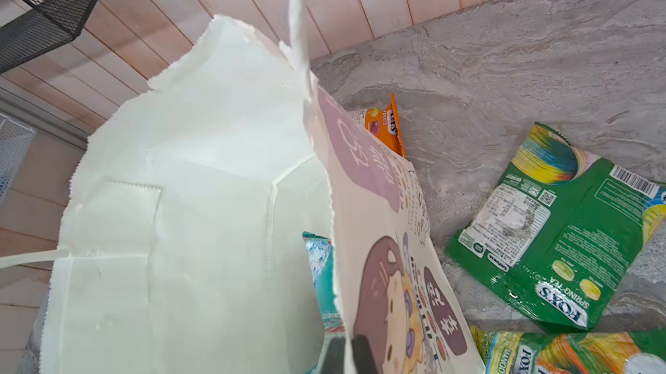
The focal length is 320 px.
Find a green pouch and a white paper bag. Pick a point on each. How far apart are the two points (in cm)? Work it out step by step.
Green pouch: pixel (567, 220), depth: about 30.5 cm
White paper bag: pixel (232, 162), depth: about 26.3 cm
Gap in the image plane: about 30.5 cm
Depth gap = 30.5 - 26.3 = 4.2 cm
Straight-line distance = sqrt(gap in the image plane^2 + depth gap^2) = sqrt(30.5^2 + 4.2^2) = 30.8 cm
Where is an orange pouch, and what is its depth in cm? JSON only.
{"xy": [380, 122], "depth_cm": 41.9}
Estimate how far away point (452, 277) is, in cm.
34.9
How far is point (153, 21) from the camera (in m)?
0.521
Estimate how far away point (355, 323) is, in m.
0.088
